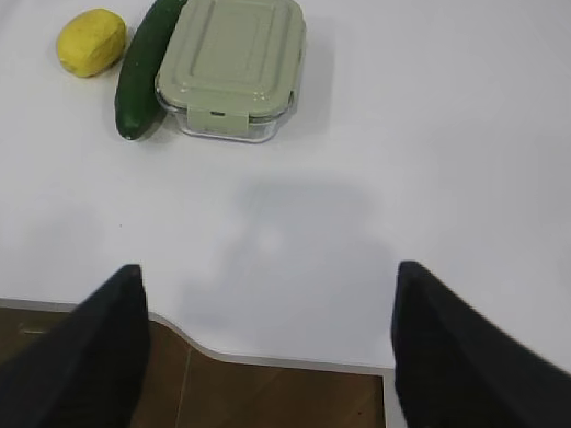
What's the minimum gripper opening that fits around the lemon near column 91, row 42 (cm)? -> 6.5
